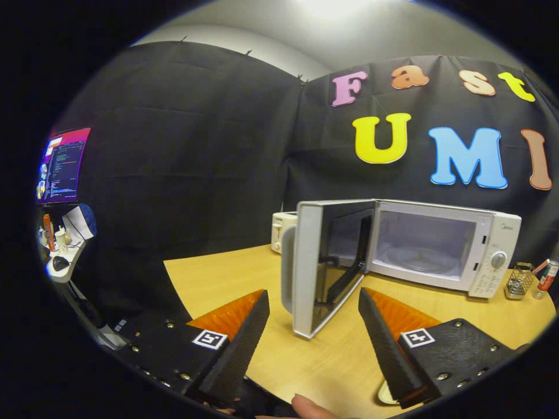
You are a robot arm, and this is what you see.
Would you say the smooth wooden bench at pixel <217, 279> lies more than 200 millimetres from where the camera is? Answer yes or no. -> Yes
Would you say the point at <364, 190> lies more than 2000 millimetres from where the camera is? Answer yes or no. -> No
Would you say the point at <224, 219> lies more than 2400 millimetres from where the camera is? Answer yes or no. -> No
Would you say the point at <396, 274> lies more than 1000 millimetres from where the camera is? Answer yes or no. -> No
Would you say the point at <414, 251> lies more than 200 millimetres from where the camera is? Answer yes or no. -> Yes
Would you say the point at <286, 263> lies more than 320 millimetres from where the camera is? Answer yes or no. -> No
